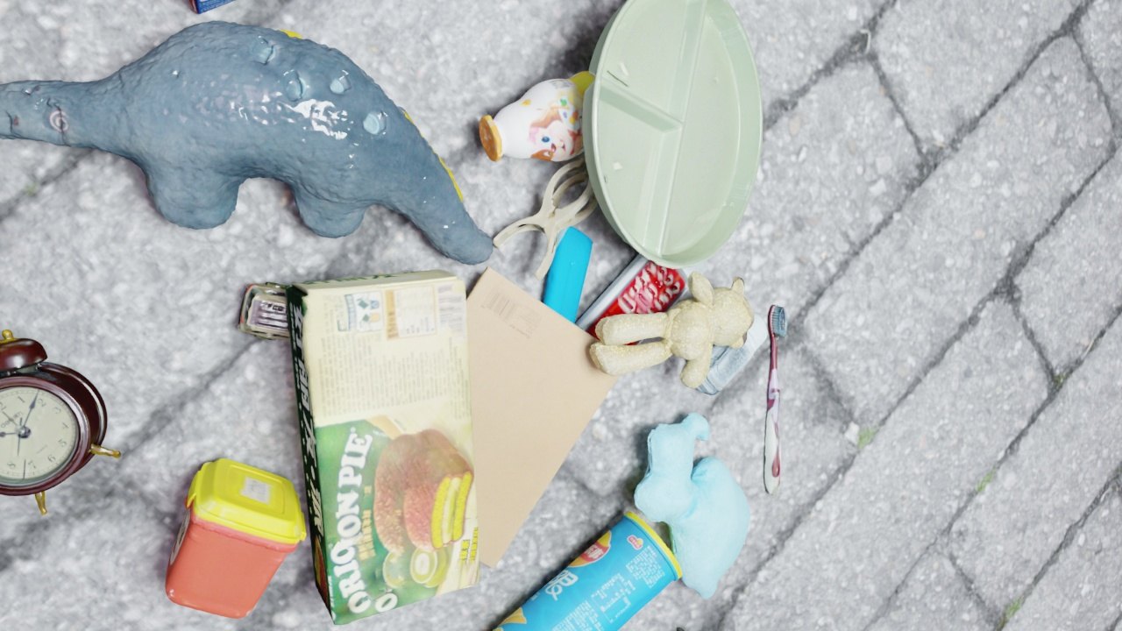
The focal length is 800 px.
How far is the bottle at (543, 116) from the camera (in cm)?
63.1
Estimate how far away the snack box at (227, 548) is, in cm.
55.9
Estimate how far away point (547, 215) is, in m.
0.630
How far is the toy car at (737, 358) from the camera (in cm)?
73.8
